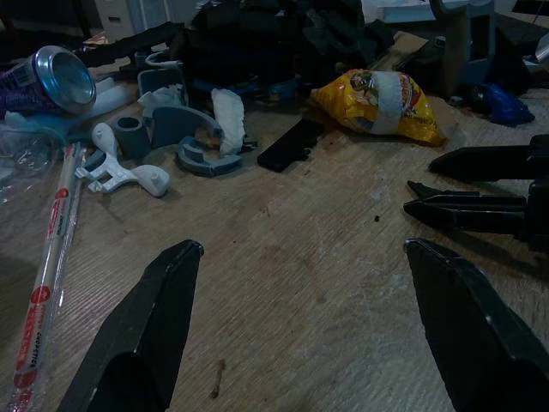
Width-wise, the glossy yellow foil snack packet comes in at 58 millimetres.
The camera sees the glossy yellow foil snack packet at a depth of 314 millimetres.
Measured from the camera, the shiny purple metal can is 296 millimetres away.
Measured end to end, the glossy yellow foil snack packet is approximately 117 millimetres.
